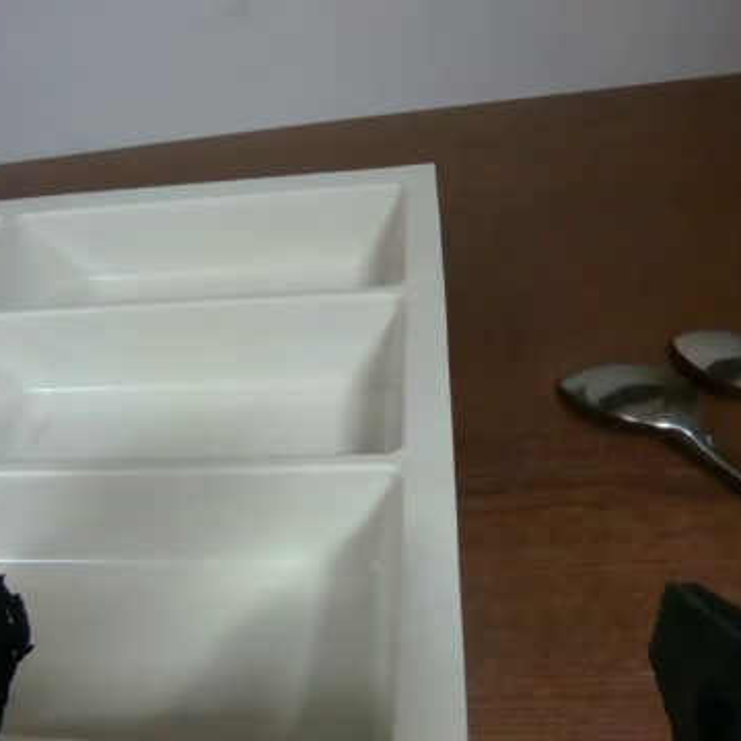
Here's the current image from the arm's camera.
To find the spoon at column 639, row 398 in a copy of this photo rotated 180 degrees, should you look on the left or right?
left
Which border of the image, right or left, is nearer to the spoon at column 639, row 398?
right
